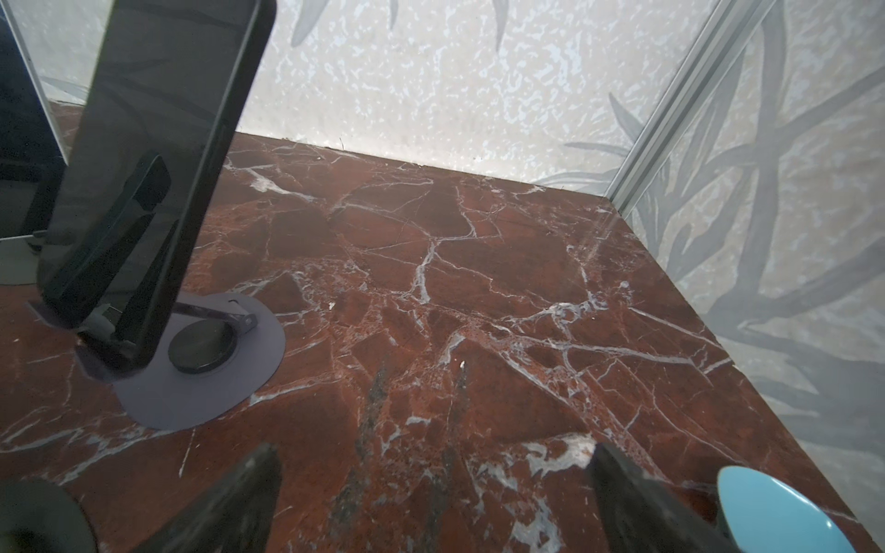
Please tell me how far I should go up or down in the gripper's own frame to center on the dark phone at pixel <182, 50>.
You'd move 106 mm up.
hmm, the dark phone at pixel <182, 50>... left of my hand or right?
Left!
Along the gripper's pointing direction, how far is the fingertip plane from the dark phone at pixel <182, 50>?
Something like 68 mm.
